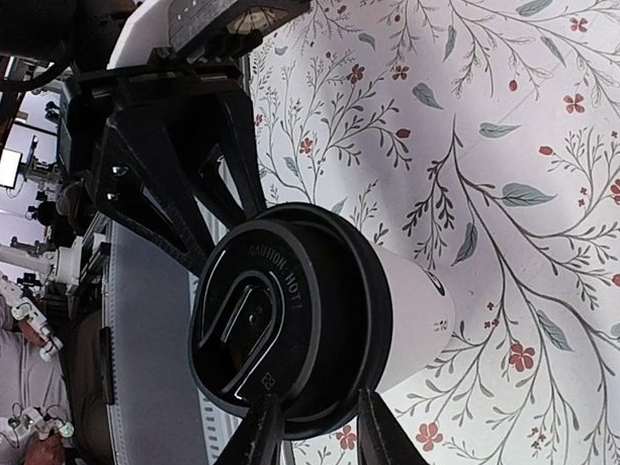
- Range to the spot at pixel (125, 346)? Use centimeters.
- roughly 52.6 cm
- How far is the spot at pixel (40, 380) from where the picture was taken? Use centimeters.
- roughly 69.6 cm
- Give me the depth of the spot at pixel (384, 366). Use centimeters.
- roughly 9.7 cm
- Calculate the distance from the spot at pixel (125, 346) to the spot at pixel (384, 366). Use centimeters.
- roughly 57.4 cm
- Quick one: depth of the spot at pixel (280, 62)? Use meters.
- roughly 0.355 m
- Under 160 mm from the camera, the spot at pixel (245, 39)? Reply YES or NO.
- YES
